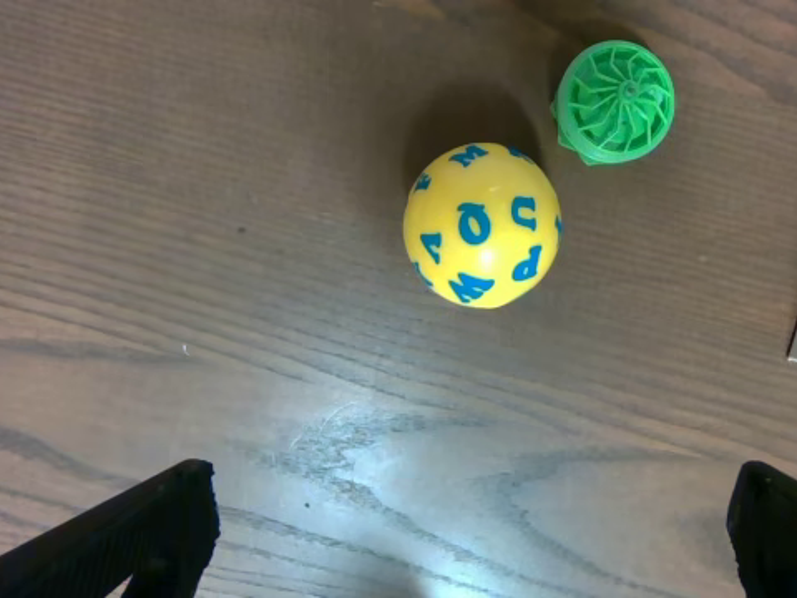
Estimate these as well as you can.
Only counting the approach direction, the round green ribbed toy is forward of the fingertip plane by 0.170 m.
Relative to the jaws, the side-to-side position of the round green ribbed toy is 0.063 m to the right.
